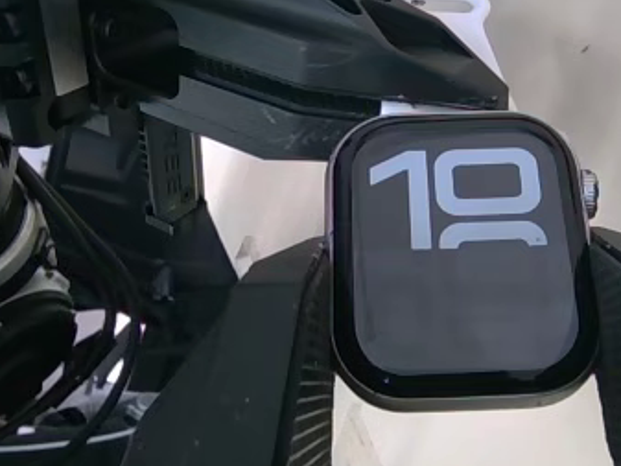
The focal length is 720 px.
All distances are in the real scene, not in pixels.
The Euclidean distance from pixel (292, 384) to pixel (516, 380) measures 3.4 centimetres.
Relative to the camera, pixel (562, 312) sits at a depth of 9.0 centimetres.
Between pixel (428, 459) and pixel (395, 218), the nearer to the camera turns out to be pixel (395, 218).
